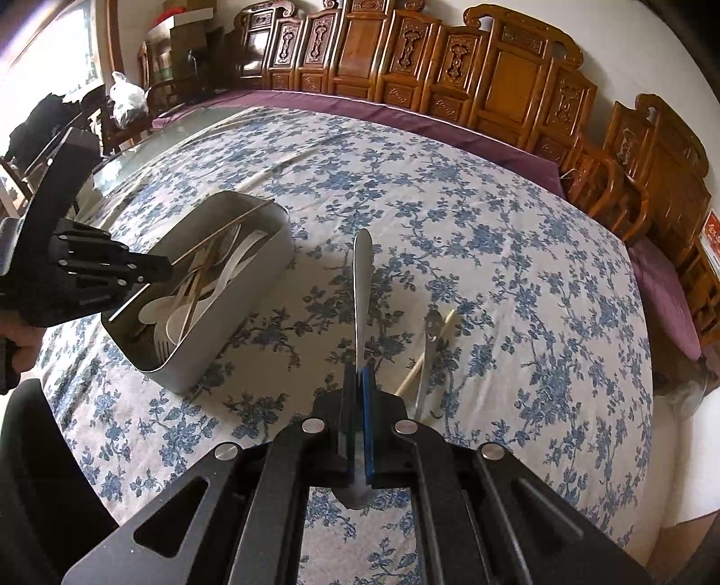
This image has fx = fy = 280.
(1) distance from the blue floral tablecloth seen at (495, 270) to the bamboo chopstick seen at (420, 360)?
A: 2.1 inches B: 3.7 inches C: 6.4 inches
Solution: C: 6.4 inches
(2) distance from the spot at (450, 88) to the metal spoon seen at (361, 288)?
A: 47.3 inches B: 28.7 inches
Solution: A: 47.3 inches
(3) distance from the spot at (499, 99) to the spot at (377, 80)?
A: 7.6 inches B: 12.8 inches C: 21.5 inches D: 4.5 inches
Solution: C: 21.5 inches
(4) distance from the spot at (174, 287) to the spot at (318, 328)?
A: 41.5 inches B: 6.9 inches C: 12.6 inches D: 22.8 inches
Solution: B: 6.9 inches
